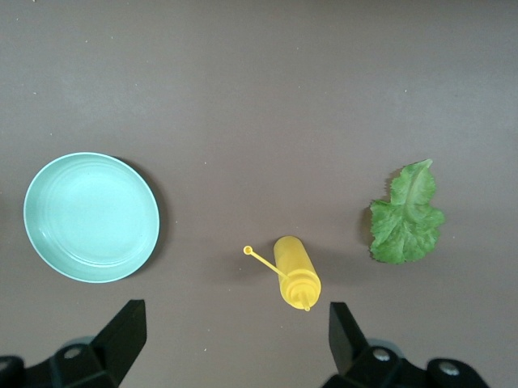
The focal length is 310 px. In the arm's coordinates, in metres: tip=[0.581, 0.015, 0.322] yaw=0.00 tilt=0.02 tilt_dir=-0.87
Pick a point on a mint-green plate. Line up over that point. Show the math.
Mint-green plate: pixel (91, 209)
Spot straight below the gripper: (249, 207)
Offset right in the image ≈ -0.243 m
Offset up in the image ≈ 0.001 m
Image right, in the arm's axes = (cos(yaw), sin(yaw)) = (cos(0.00), sin(0.00)) = (1.000, 0.000)
Image up, in the arm's axes = (-sin(yaw), cos(yaw)) = (0.000, 1.000)
Move = offset right · image right + offset up · image up = -0.243 · (1.000, 0.000) + 0.001 · (0.000, 1.000) = (-0.243, 0.001) m
Target = tip + move = (0.581, 0.015) + (-0.243, 0.001) = (0.338, 0.016) m
Distance to move = √((-0.243)² + 0.001²) = 0.243 m
Lined up before the move (within 0.02 m)? 0.243 ≥ 0.02, so no
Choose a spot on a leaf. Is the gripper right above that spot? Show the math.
Leaf: pixel (405, 222)
Spot straight below the gripper: (249, 207)
Offset right in the image ≈ 0.239 m
Offset up in the image ≈ -0.026 m
Image right, in the arm's axes = (cos(yaw), sin(yaw)) = (cos(0.00), sin(0.00)) = (1.000, 0.000)
Image up, in the arm's axes = (-sin(yaw), cos(yaw)) = (0.000, 1.000)
Move = offset right · image right + offset up · image up = 0.239 · (1.000, 0.000) + (-0.026) · (0.000, 1.000) = (0.239, -0.026) m
Target = tip + move = (0.581, 0.015) + (0.239, -0.026) = (0.820, -0.011) m
Distance to move = √(0.239² + (-0.026)²) = 0.240 m
Lined up (within 0.02 m)? 0.240 ≥ 0.02, so no
